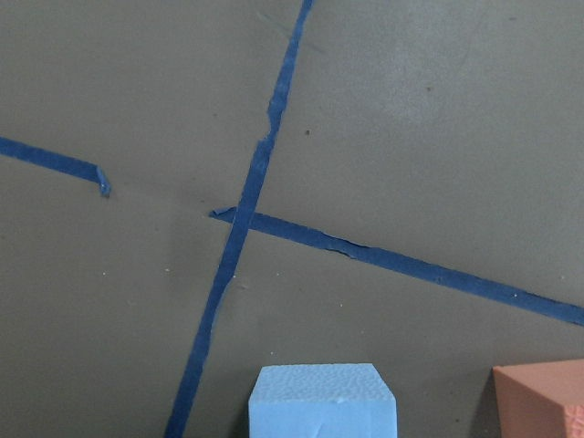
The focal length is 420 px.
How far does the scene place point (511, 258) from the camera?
8.98 inches

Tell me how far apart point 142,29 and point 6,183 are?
0.119m

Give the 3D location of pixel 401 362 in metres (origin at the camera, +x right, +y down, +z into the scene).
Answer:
(0.057, 0.077, 0.225)

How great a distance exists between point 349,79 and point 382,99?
2.2 centimetres

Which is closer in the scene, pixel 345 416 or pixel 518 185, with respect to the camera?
pixel 345 416

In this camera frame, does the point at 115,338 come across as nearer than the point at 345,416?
No

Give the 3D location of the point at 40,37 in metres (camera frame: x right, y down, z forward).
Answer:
(-0.150, -0.107, 0.249)

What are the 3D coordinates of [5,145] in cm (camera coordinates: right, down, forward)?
(-16.7, -4.2, 24.4)

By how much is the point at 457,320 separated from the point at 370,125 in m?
0.117

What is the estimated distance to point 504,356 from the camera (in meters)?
0.223

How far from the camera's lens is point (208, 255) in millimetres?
234

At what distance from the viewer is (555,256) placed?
0.746ft

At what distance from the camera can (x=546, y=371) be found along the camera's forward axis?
0.209m

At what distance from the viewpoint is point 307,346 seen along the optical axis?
0.227m

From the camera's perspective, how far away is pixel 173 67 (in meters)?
0.245

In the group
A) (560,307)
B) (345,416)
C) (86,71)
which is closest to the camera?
(345,416)

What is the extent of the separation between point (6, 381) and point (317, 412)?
0.180 meters

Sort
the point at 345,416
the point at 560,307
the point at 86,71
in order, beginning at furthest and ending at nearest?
the point at 86,71
the point at 560,307
the point at 345,416

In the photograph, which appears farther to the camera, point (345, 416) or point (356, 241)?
point (356, 241)

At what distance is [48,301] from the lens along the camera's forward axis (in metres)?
0.234

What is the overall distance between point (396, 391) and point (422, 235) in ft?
0.276

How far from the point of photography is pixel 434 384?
22.3 cm

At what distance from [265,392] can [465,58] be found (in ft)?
0.679
